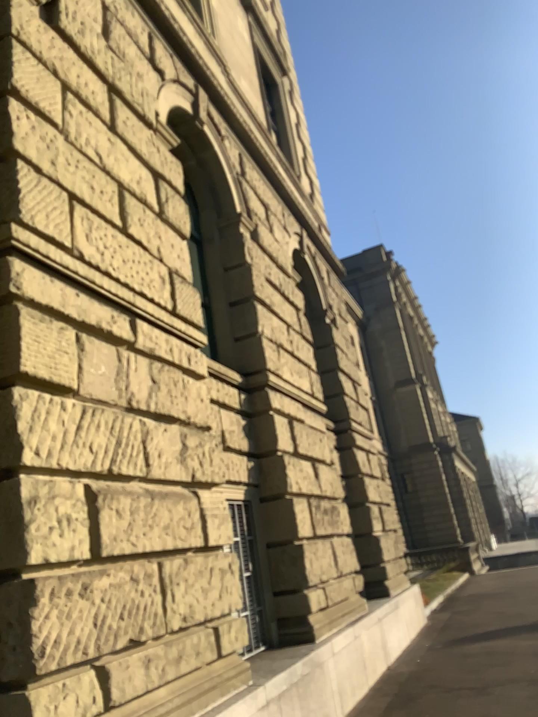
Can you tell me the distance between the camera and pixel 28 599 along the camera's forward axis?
2.94 meters

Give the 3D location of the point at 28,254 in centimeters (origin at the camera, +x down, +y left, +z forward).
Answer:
(-59, 146, 358)

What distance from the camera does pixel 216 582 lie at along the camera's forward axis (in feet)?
15.4

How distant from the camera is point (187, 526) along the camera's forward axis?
4.50 meters

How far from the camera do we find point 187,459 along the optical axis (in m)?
4.76

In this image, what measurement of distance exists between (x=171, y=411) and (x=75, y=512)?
1.47 meters

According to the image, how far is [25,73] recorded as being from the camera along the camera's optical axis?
417cm

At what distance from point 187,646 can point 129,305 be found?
2.51 meters

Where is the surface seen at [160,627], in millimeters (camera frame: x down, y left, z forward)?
(1772, 692, 3764)

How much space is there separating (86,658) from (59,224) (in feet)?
8.78

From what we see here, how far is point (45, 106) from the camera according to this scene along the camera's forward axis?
4309mm

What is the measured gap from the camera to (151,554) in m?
3.95

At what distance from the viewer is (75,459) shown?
350 cm

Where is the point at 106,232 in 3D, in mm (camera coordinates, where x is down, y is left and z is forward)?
(-921, 1253, 4566)

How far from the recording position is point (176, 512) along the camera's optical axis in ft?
14.4
